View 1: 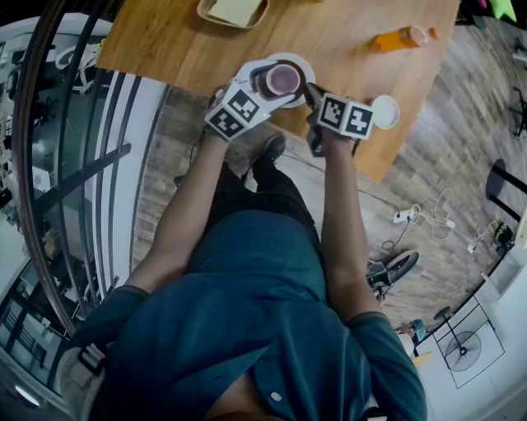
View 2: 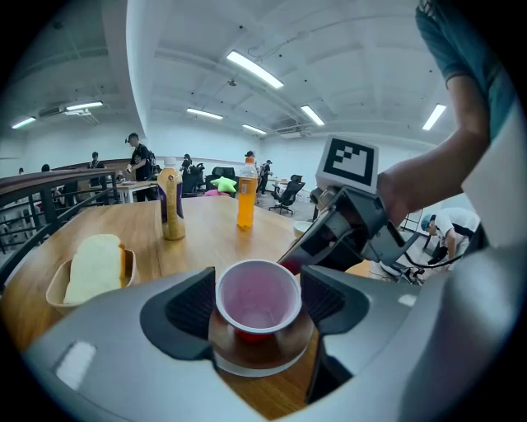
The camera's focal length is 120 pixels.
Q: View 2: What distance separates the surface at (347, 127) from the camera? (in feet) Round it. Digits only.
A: 11
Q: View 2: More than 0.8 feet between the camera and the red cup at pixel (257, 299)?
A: no
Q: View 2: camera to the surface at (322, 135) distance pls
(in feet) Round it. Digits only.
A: 14
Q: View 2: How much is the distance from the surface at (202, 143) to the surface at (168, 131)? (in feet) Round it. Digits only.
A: 5
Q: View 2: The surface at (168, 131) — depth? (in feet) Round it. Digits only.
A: 12
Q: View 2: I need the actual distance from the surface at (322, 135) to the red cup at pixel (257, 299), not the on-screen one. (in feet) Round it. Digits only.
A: 18
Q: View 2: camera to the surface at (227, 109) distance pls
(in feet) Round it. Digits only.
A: 13
